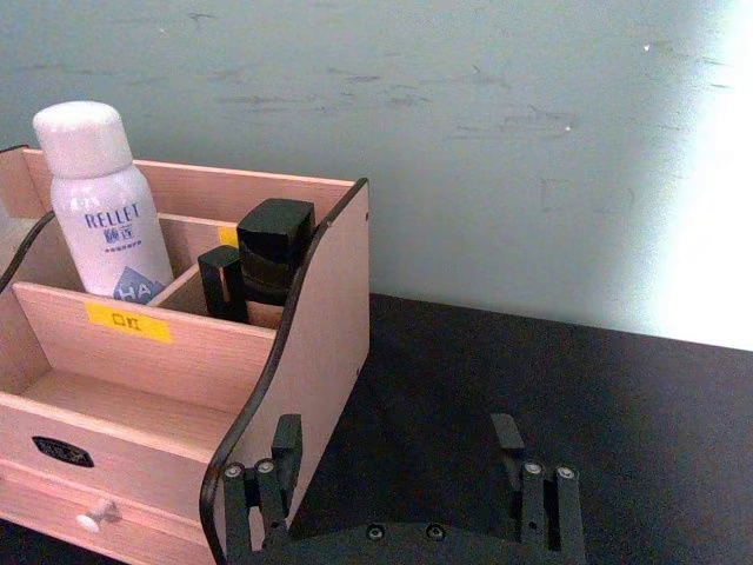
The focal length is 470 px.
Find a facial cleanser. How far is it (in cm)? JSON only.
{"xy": [107, 212], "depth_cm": 21.6}
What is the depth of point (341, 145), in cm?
37.4
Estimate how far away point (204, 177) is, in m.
0.309
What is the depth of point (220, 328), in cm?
21.3
